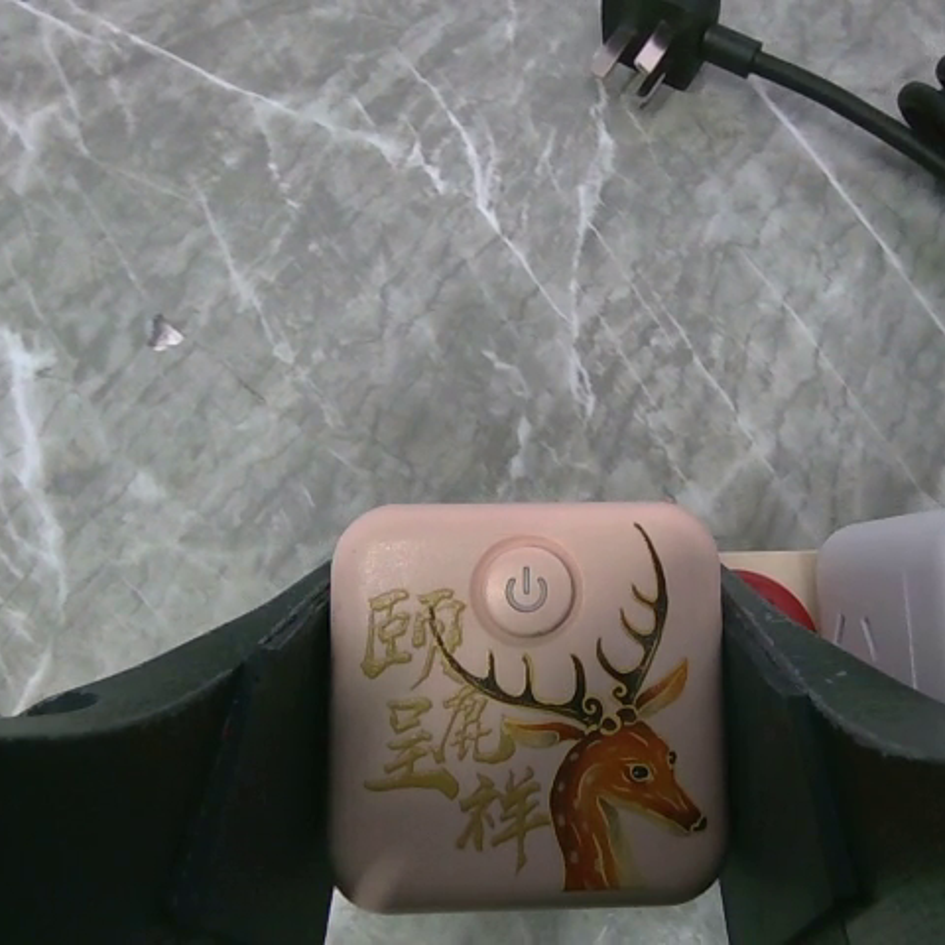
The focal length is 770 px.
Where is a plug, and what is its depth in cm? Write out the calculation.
Location: (664, 40)
Opposite edges: (599, 52), (756, 52)
Span in the image = 756 - 599 = 157 px
True span: about 5.4 cm
Distance = focal length * true span / span in the image = 770 * 5.4 / 157 = 26.5 cm
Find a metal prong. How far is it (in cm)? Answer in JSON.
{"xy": [607, 58], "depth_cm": 26.3}
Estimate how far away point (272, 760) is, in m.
0.094
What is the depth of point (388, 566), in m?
0.110
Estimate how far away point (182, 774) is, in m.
0.073
